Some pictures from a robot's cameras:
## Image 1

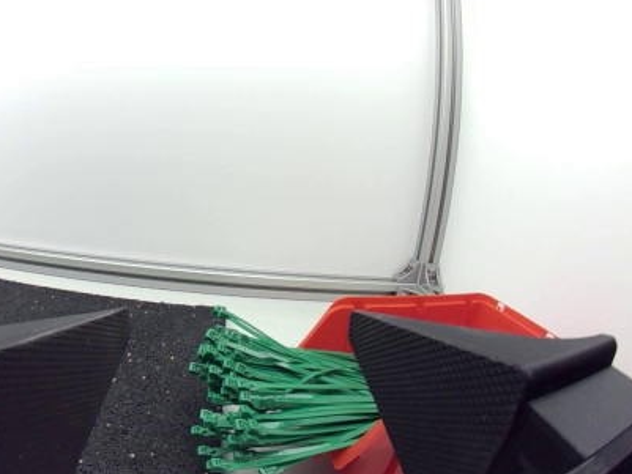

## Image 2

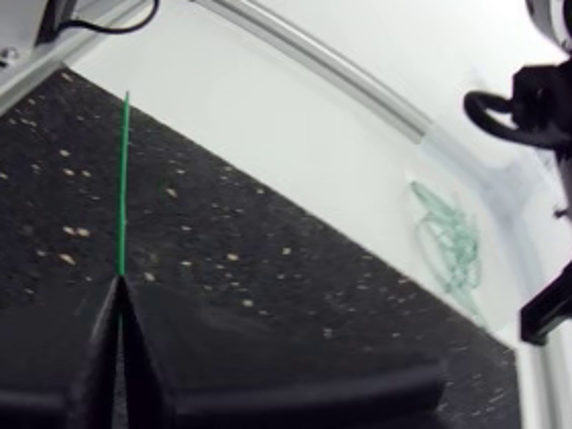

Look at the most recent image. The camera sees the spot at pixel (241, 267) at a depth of 32.0 centimeters.
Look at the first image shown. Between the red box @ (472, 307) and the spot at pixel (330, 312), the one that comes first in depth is the spot at pixel (330, 312).
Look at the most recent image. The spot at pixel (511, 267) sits 52.9 centimeters from the camera.
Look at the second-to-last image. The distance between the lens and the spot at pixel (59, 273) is 51.5 centimeters.
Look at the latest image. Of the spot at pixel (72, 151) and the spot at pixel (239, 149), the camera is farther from the spot at pixel (239, 149).
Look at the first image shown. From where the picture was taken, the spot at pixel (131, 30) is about 49.0 centimeters away.
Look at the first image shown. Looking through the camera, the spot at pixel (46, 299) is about 40.1 centimeters away.
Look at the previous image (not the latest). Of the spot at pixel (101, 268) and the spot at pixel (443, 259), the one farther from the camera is the spot at pixel (443, 259).
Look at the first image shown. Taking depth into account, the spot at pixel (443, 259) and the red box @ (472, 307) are 29.2 centimeters apart.
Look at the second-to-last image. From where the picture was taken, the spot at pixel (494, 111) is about 50.8 centimeters away.
